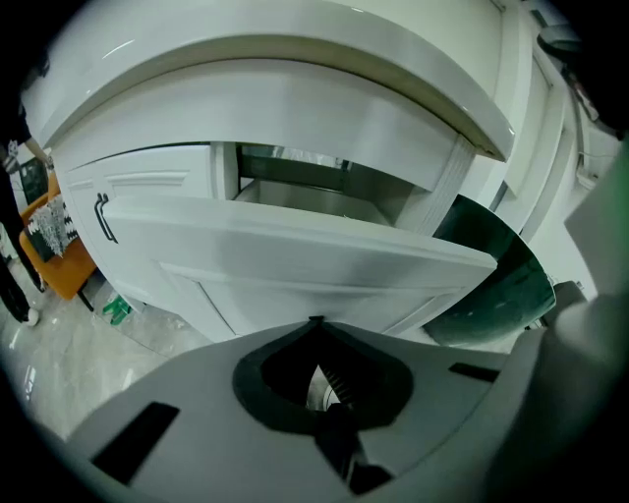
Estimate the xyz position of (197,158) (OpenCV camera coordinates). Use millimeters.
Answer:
(-138, -105, 128)

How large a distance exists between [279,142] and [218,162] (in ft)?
0.260

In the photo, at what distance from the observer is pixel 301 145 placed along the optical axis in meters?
0.136

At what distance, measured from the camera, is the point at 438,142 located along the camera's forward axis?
12.6 cm

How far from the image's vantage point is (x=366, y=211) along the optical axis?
0.944 ft

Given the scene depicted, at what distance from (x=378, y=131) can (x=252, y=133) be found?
0.433ft

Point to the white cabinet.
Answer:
(294, 107)

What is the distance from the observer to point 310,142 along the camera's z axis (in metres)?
0.134

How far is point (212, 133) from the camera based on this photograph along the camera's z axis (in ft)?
0.376

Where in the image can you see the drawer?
(294, 250)

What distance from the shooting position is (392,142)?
0.132 metres

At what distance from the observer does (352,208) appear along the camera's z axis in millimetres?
294

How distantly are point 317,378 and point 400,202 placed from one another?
0.641 meters

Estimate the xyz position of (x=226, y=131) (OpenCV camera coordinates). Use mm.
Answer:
(-94, -124, 116)

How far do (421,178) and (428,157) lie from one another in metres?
0.028

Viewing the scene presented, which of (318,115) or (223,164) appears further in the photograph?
(223,164)

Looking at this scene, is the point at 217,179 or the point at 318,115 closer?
the point at 318,115

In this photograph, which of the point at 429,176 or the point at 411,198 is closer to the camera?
the point at 429,176

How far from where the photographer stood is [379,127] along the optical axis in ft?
0.400
